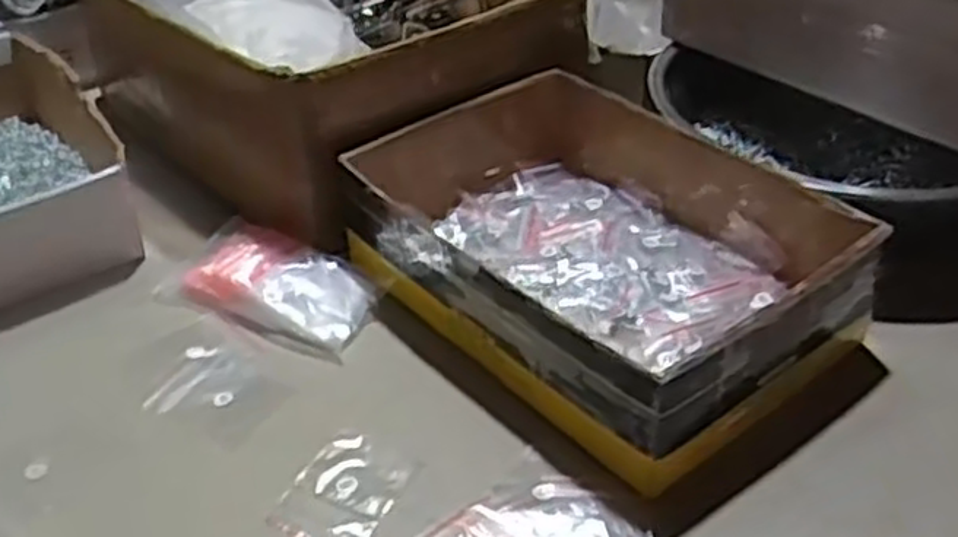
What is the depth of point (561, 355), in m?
0.506
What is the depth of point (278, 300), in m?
0.555
